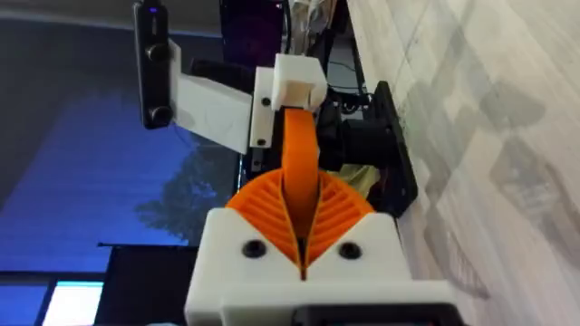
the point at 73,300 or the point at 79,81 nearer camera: point at 73,300
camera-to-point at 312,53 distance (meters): 0.98
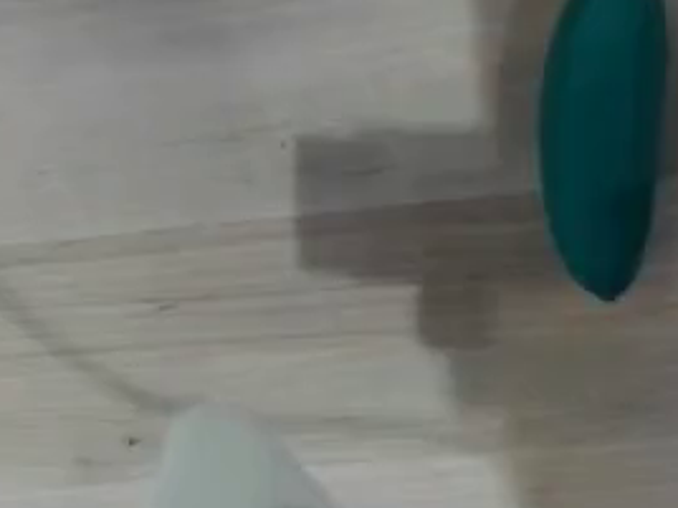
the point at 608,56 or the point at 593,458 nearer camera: point at 608,56
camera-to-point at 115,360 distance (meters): 0.31
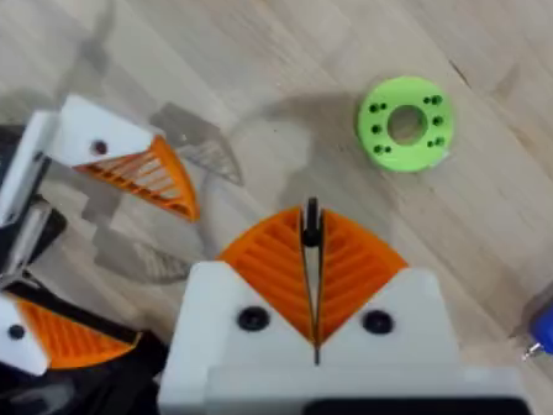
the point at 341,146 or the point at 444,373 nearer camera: point at 444,373
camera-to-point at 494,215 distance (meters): 0.45
